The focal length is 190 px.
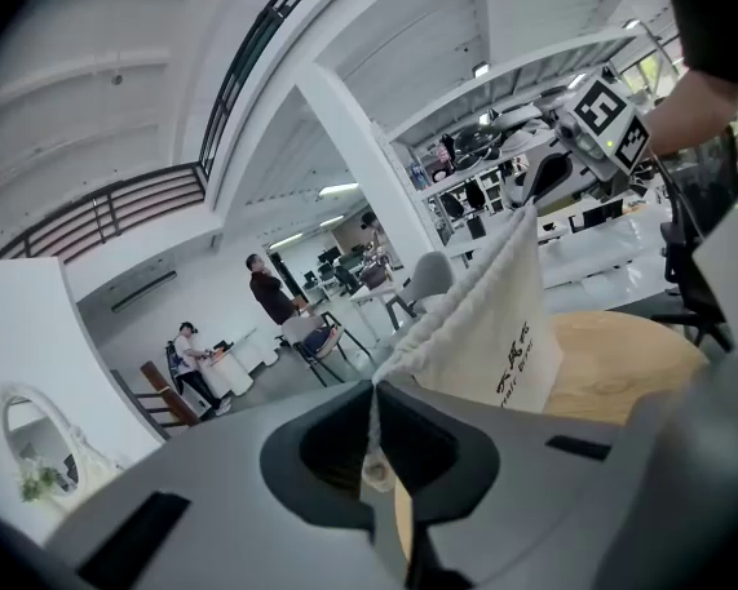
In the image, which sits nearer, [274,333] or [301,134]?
[301,134]

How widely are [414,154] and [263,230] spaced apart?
4.359m

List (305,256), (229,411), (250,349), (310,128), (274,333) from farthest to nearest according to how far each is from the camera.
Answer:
(305,256) > (274,333) > (250,349) > (229,411) > (310,128)

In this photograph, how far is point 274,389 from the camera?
249.7cm

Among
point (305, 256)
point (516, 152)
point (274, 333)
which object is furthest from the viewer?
point (305, 256)

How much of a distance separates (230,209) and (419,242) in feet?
8.252

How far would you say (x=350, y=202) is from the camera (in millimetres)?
5341

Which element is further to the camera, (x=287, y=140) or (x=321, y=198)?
(x=321, y=198)

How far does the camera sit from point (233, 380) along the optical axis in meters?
2.775

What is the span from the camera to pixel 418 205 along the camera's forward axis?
1.177 m

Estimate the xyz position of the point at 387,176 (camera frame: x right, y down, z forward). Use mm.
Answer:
(108, -722, 1066)

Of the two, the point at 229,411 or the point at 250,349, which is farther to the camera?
the point at 250,349

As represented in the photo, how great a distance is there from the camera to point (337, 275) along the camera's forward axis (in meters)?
4.499

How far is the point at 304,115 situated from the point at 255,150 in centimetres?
56.4

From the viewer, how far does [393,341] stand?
1224 mm

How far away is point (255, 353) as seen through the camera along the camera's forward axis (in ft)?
11.330

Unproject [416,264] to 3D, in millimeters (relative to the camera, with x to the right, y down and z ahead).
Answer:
(318, -205, 1267)

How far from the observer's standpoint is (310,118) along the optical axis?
1.429 metres

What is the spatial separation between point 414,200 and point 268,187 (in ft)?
8.871

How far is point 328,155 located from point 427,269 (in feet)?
9.391

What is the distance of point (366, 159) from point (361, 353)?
1.970 meters

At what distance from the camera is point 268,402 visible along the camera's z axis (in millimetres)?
2261

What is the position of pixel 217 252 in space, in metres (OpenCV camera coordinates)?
(-2.984, -0.809, 3.264)
